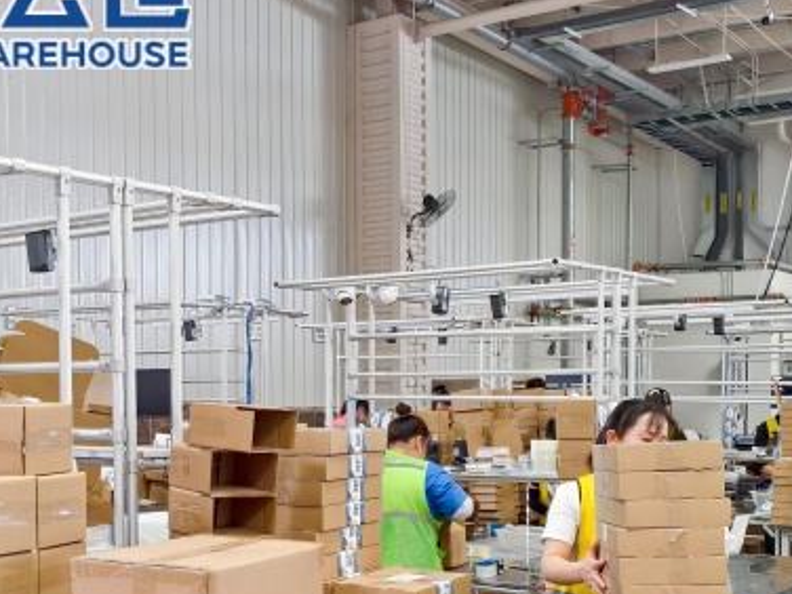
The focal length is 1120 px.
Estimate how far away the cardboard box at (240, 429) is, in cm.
282.2
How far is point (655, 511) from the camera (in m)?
3.468
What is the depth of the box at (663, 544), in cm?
368.9
